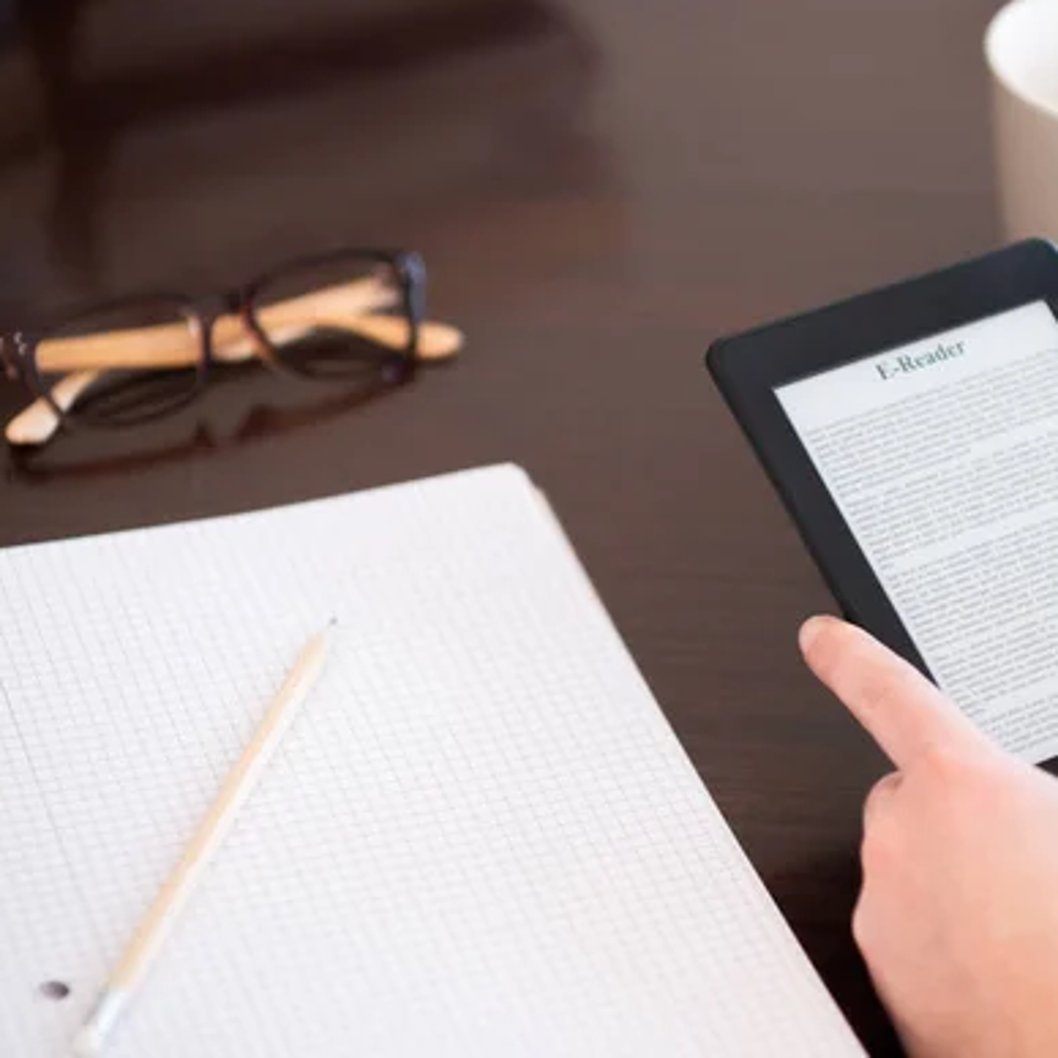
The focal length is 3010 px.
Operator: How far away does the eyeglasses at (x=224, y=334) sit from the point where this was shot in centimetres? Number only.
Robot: 90.3
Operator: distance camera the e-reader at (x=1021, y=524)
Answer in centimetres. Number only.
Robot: 77.0
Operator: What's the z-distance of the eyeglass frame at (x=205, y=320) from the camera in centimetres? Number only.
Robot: 89.7
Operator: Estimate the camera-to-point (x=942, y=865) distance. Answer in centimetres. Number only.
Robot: 69.7
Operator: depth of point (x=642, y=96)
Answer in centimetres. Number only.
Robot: 101.4
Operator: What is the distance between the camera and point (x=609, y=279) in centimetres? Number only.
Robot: 93.2
